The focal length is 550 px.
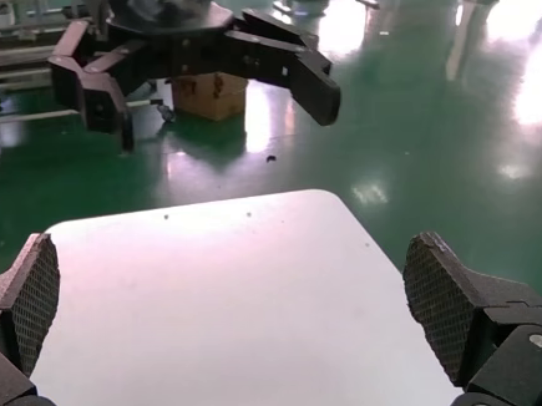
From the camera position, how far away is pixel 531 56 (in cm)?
427.1

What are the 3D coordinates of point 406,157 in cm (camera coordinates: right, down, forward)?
(65.3, -22.1, 279.8)

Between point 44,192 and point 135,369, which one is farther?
point 44,192

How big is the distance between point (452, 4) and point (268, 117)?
3450 mm

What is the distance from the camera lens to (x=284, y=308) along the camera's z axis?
80.4 centimetres

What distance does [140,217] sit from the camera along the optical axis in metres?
0.986

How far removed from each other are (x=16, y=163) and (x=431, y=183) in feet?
6.615

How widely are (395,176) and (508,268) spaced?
2.414 ft

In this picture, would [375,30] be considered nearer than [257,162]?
No

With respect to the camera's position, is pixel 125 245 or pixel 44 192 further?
pixel 44 192

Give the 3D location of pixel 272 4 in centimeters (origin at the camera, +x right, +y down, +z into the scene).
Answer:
(-0.9, -211.5, 590.5)

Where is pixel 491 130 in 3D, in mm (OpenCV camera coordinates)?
(1165, -389, 3117)

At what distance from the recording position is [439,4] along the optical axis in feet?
18.894

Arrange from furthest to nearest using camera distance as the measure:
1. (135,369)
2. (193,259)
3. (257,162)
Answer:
(257,162) → (193,259) → (135,369)

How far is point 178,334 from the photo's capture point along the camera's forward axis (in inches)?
29.27

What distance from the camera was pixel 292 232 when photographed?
96.8cm

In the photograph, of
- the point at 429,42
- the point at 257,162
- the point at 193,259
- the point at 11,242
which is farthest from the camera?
the point at 429,42

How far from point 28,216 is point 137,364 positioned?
1772 mm

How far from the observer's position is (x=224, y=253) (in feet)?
2.967

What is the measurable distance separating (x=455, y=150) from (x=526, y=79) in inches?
52.35

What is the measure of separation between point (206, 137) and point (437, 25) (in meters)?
3.011

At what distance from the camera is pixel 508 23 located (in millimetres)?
5128

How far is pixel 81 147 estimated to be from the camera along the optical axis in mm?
2823
